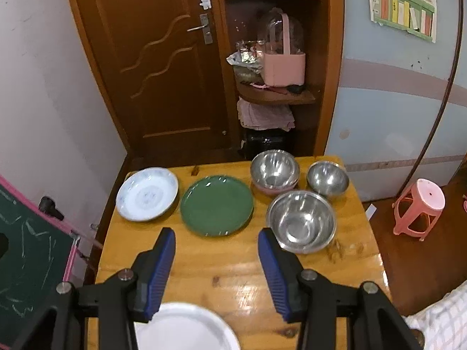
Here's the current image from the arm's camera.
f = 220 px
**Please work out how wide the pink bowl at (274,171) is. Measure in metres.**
0.120 metres.

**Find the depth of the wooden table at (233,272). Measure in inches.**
16.2 inches.

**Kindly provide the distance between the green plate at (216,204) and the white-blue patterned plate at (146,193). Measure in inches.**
7.9 inches.

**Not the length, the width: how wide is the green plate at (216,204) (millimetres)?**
180 millimetres.

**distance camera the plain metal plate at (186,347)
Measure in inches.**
12.2 inches.

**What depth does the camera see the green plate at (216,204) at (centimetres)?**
52.5 centimetres.

